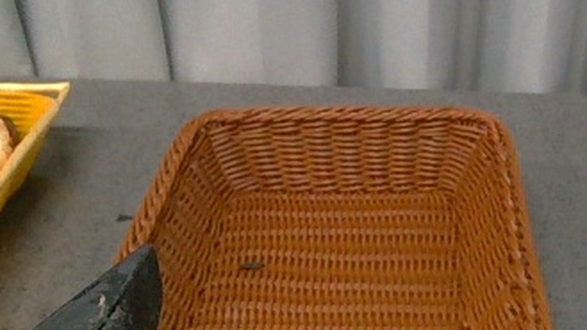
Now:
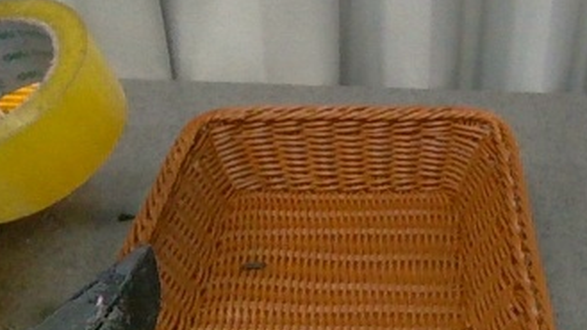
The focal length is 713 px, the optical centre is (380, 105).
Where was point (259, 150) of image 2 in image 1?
[257, 151]
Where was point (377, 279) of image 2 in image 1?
[375, 279]
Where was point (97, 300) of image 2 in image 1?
on the gripper
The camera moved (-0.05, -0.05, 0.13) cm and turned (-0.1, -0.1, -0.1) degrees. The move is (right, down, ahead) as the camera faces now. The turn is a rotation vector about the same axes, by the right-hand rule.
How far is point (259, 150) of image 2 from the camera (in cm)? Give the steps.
Match in image 1: (257, 151)
Lens distortion: small
Corrected for the turn = (257, 151) rotated by (0.1, 0.1, 0.1) degrees = (258, 150)
Shift in x = 258 - 259 = -1 px, too small to triangulate
Estimated depth: about 54.4 cm
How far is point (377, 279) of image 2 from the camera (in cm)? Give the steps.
Match in image 1: (375, 279)
Lens distortion: small
Corrected for the turn = (375, 279) rotated by (0.1, 0.1, 0.1) degrees = (376, 278)
Shift in x = 376 - 377 = -1 px, too small to triangulate
Estimated depth: about 46.8 cm
